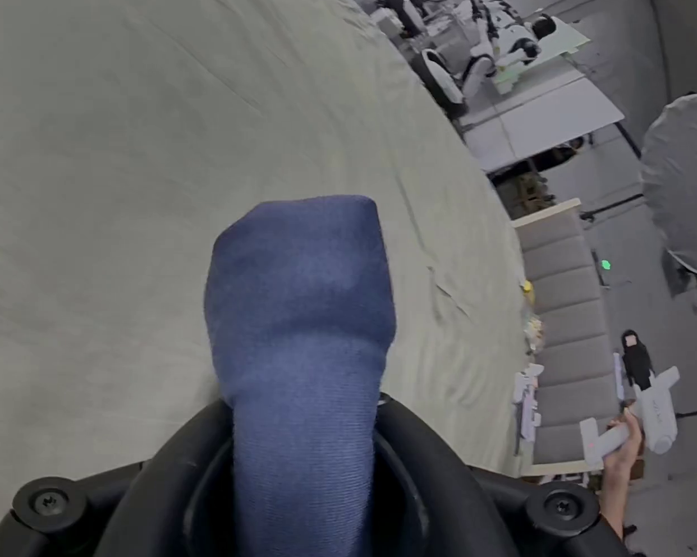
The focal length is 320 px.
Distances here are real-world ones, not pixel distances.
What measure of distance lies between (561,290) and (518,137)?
2.37 m

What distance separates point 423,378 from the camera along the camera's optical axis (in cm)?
43.8

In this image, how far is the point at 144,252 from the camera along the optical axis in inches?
7.31

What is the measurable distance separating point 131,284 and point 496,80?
4251mm

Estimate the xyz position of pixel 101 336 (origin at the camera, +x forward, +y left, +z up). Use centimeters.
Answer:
(15.3, 14.7, -4.0)

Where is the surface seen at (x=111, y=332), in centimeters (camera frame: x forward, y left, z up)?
(15.9, 14.3, -3.8)

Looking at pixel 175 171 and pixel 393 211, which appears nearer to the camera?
pixel 175 171

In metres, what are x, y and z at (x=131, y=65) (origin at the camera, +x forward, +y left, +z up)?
(0.187, 0.183, 0.180)

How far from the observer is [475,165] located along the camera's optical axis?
3.859 ft

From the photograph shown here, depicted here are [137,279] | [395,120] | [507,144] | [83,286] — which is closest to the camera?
[83,286]

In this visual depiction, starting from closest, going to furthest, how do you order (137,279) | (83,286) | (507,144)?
(83,286) < (137,279) < (507,144)

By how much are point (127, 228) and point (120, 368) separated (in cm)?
9.3

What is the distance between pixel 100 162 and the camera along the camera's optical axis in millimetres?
165

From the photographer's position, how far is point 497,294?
90.3cm

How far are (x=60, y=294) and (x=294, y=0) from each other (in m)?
0.61

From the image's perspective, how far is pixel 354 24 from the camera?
0.64 m

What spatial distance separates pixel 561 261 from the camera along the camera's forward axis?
4.205ft

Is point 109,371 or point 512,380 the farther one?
point 512,380

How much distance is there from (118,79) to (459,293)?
25.21 inches

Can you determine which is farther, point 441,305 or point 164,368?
point 441,305

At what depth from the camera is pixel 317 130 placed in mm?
376

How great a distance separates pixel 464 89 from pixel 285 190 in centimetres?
319.2

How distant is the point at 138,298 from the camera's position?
6.96 inches
